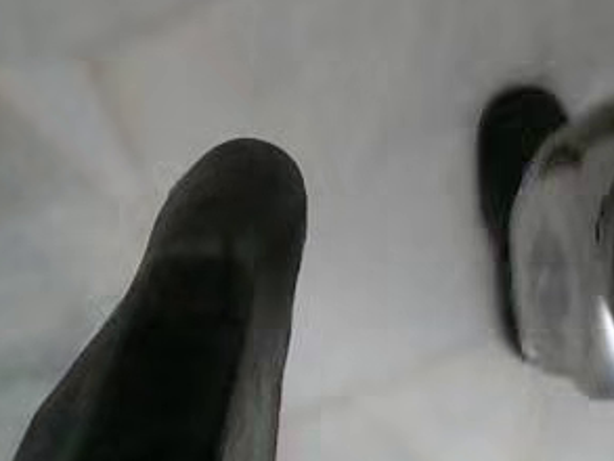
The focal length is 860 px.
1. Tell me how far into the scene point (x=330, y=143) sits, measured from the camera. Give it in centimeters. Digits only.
61.5
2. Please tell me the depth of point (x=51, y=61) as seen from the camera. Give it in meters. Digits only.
0.631
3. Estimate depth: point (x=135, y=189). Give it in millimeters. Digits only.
644
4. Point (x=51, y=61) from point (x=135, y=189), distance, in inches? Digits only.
4.3
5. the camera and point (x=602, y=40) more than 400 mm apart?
Yes.
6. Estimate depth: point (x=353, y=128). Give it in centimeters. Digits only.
61.0
